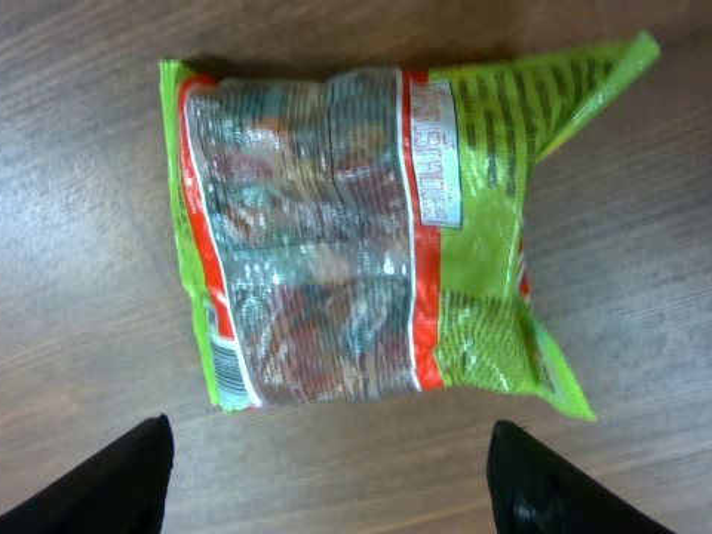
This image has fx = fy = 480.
Does point (592, 221) or point (321, 24) sit farther from the camera?

Point (592, 221)

Give me the range from the camera to point (208, 310). Roughly is fine.

177 millimetres

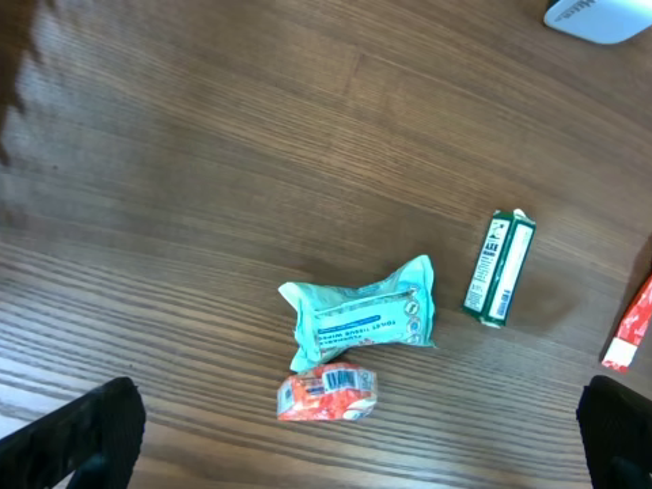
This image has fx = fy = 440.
Does point (488, 303) or point (76, 40) sit farther from the camera?

Point (488, 303)

Give me the range from the camera to point (26, 315). Roughly is fine.

330 millimetres

